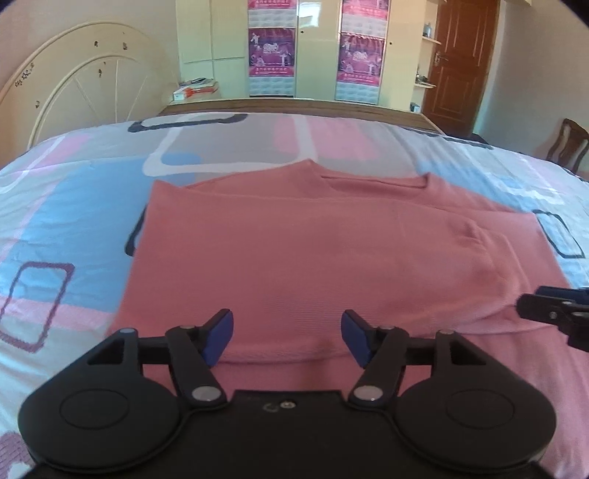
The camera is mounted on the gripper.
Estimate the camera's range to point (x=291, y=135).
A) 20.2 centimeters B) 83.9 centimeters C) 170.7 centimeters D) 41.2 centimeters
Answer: D
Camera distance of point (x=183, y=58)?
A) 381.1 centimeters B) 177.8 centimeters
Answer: B
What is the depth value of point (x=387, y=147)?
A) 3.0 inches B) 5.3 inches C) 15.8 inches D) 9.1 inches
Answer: C
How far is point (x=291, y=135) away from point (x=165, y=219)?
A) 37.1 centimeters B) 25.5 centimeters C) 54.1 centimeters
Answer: B
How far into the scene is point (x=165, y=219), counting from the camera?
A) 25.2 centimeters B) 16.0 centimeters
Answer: A
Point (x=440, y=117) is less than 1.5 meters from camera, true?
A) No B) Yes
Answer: A
